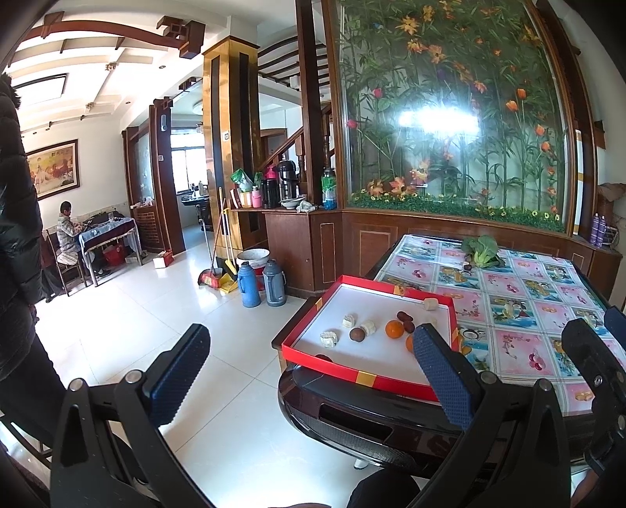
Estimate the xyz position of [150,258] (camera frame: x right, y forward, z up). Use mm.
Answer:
(-2589, 3276, -7)

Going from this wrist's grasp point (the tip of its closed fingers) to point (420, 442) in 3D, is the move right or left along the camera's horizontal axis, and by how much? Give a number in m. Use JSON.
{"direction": "right", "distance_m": 0.134}

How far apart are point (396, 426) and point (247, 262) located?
1748 mm

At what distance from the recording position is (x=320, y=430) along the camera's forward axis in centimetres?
27.6

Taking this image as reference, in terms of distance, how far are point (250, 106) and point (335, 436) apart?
2.545 metres

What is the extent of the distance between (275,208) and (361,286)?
4.712 ft

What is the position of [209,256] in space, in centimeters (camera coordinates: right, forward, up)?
(-140.0, 315.3, 1.1)

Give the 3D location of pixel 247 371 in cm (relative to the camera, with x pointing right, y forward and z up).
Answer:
(-35.9, 125.0, -65.6)

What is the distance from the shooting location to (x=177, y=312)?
6.030ft

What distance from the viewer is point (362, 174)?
164.8 cm

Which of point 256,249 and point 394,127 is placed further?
point 256,249

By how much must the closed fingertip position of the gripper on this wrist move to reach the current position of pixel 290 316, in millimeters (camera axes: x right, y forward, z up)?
(-149, 1643, -407)

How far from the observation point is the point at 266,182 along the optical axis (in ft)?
5.884

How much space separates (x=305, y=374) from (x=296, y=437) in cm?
81.3

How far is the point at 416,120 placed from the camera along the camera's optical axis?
1.317 metres

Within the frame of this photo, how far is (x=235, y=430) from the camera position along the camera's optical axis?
33.98 inches

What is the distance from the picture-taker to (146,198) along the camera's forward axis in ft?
11.361

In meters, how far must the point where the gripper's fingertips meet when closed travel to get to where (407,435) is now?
0.236

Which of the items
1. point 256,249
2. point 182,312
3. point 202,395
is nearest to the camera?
point 202,395

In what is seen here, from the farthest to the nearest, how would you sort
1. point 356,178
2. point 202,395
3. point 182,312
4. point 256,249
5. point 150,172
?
point 150,172
point 256,249
point 182,312
point 356,178
point 202,395

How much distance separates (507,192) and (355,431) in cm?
171.5

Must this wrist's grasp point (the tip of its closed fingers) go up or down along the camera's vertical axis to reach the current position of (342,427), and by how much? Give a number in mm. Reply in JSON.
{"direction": "down", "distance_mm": 189}

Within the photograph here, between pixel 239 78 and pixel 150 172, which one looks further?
pixel 150 172

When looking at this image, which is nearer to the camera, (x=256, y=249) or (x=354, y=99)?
(x=354, y=99)

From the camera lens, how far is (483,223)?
4.105ft

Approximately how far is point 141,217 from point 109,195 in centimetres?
105.0

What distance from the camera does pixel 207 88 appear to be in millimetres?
1840
